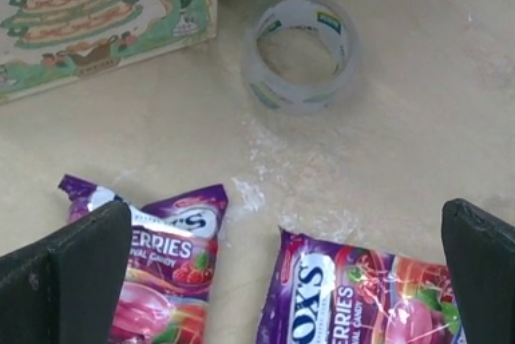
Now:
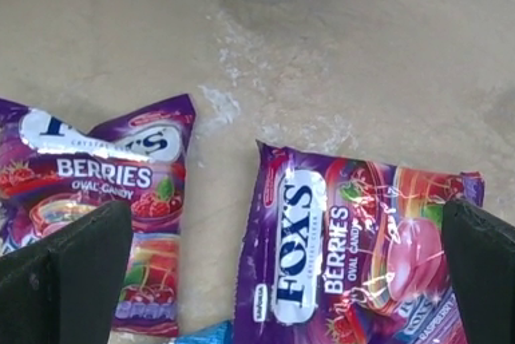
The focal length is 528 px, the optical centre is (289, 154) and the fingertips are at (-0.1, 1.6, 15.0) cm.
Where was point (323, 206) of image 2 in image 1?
[331, 285]
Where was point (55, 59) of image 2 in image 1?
[116, 149]
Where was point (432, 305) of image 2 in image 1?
out of view
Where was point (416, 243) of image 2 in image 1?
[410, 321]
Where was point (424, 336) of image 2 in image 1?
out of view
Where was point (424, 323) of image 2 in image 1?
out of view
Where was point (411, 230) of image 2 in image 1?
[406, 310]
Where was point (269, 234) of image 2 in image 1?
[284, 308]
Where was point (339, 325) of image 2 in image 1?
out of view
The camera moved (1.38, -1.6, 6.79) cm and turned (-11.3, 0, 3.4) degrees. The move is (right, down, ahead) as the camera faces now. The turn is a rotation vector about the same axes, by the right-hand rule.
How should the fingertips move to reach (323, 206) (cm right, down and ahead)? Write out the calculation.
Match in image 1: (331, 285)
Lens distortion: small
With the camera's turn undone = (331, 285) rotated by (11.3, 0, -3.4) degrees = (334, 176)
Shift in y = 176 − 206 = -30 px
Pixels from centre = 176 − 154 = 22 px
Depth = (focal length × move down − pixels from centre × move ahead) / shift = (528 × (-1.6) − 22 × 6.79) / (-30) = (-844.8 − 149.38) / (-30) = -994.18 / (-30) = 33.1 cm
Right of the camera = (x − centre x) × depth / focal length = (323 − 289) × 33.1 / 528 = 2.1 cm
Down from the camera = (y − centre y) × depth / focal length = (206 − 154) × 33.1 / 528 = 3.3 cm
From the fingertips = (right, down, depth) − fingertips = (2.1, 3.3, 33.1) − (-0.1, 1.6, 15.0) = (2.2, 1.7, 18.1) cm
Would closing now pinch that exact spot? no
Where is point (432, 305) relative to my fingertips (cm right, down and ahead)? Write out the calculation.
Match in image 1: out of view, so can't triangulate
Depth ≈ 32.4 cm
Right of the camera = (x − centre x) × depth / focal length = (432 − 289) × 32.4 / 528 = 8.8 cm
Down from the camera = (y − centre y) × depth / focal length = (305 − 154) × 32.4 / 528 = 9.3 cm
From the fingertips = (right, down, depth) − fingertips = (8.8, 9.3, 32.4) − (-0.1, 1.6, 15.0) = (8.9, 7.7, 17.4) cm
Would closing now pinch that exact spot? no
